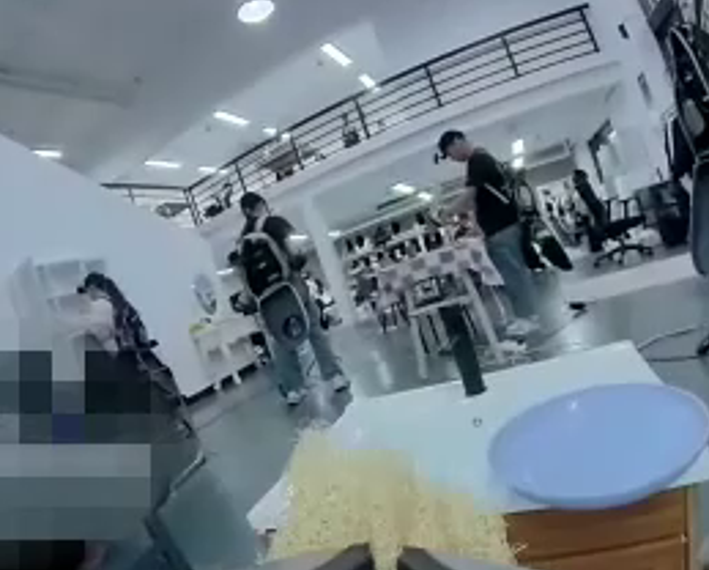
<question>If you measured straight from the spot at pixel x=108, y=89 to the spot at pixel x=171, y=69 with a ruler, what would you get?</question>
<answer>approximately 3.0 feet</answer>
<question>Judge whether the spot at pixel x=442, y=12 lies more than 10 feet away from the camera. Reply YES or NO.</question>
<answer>YES</answer>
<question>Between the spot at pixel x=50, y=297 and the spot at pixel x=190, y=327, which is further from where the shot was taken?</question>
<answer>the spot at pixel x=190, y=327</answer>
